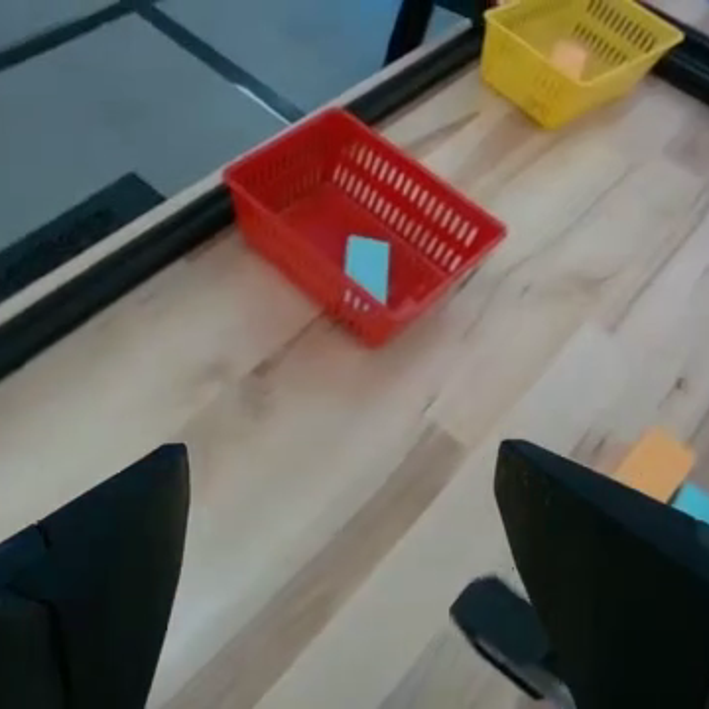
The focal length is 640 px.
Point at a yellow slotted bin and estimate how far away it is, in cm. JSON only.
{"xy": [574, 50], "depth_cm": 56.9}
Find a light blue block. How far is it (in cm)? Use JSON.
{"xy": [367, 255], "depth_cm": 43.2}
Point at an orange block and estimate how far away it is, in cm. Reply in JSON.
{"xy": [656, 465], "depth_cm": 36.0}
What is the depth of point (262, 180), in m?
0.429
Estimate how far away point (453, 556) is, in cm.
35.0
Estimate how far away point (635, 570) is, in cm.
7.1
